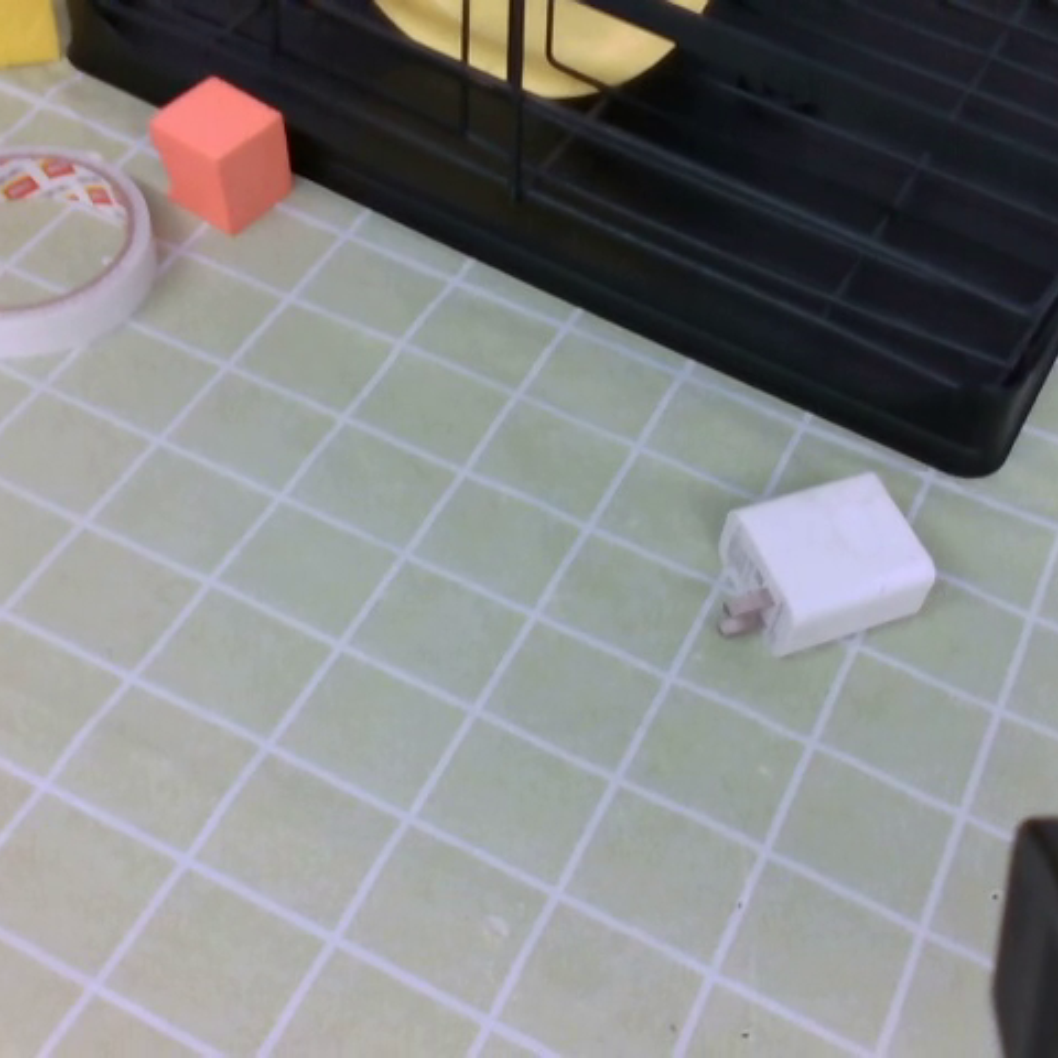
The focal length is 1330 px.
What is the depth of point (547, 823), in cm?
40.5
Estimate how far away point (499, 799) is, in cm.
40.8
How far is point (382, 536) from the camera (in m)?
0.46
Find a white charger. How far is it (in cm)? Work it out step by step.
Location: (829, 563)
Endpoints: (733, 591), (913, 534)
Apparent span = √((913 − 733)² + (591 − 534)²) = 189 px
True span ≈ 6.2 cm
Depth = focal length × true span ÷ apparent span = 1330 × 6.2 ÷ 189 = 43.6 cm
